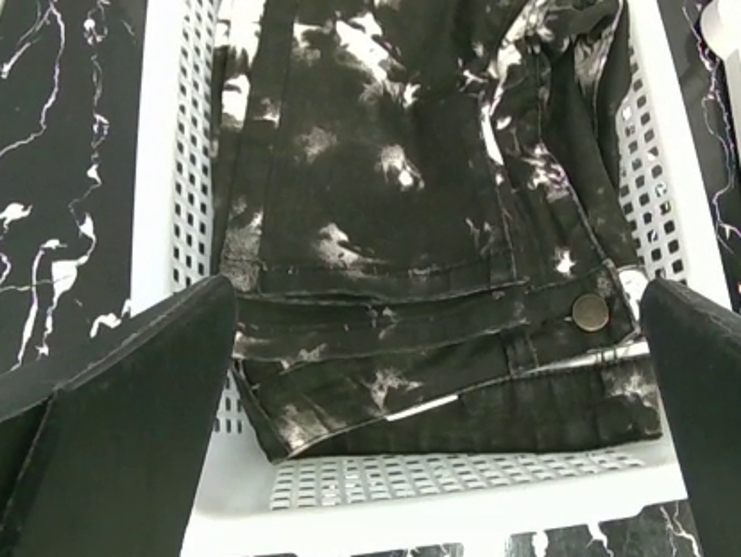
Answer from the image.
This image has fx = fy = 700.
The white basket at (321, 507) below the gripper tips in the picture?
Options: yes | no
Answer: yes
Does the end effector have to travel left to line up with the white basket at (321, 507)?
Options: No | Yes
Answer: Yes
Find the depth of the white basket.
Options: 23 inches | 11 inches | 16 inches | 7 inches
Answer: 11 inches
